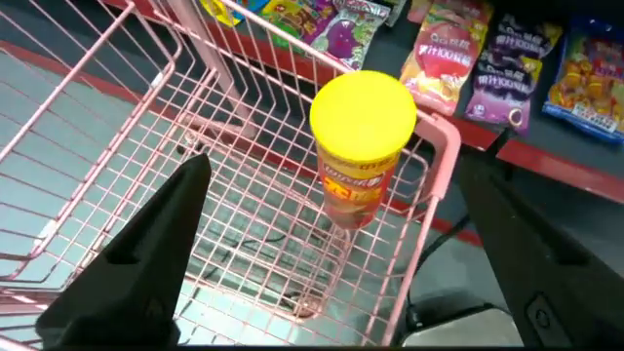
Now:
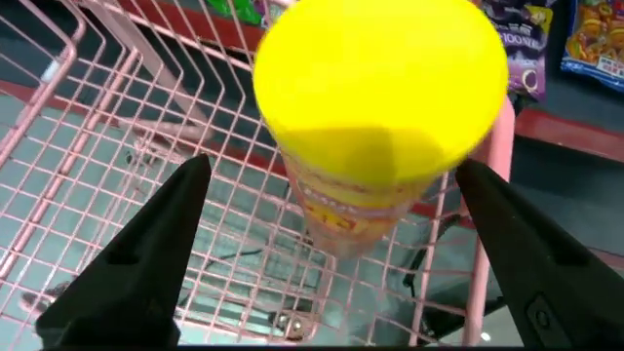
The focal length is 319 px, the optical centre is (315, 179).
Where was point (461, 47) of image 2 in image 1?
[398, 112]
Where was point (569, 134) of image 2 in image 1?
[546, 164]
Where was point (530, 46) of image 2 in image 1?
[520, 90]
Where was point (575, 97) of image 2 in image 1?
[553, 134]
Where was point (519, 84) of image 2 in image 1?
[506, 119]
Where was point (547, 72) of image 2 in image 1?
[531, 112]
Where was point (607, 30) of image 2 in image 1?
[586, 83]
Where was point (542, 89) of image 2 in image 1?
[525, 125]
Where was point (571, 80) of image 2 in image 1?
[551, 120]
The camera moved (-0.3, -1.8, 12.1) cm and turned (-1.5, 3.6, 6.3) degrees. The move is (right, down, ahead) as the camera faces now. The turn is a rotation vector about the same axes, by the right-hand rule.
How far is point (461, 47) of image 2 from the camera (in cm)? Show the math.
In image 1: (398, 112)
Lens distortion: small
With the camera's turn undone = (398, 112) rotated by (1.5, -3.6, -6.3) degrees = (369, 97)
Shift in x = 369 − 461 = -92 px
Pixels from centre = 369 − 315 = 54 px
Depth = (focal length × move right − pixels from centre × move ahead) ÷ shift = (319 × (-0.3) − 54 × 12.1) ÷ (-92) = (-95.7 − 653.4) ÷ (-92) = -749.1 ÷ (-92) = 8.1 cm
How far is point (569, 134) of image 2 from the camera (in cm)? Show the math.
In image 1: (546, 164)
Lens distortion: small
With the camera's turn undone = (546, 164) rotated by (1.5, -3.6, -6.3) degrees = (514, 133)
Shift in x = 514 − 569 = -55 px
Pixels from centre = 514 − 315 = 199 px
Depth = (focal length × move right − pixels from centre × move ahead) ÷ shift = (319 × (-0.3) − 199 × 12.1) ÷ (-55) = (-95.7 − 2407.9) ÷ (-55) = -2503.6 ÷ (-55) = 45.5 cm
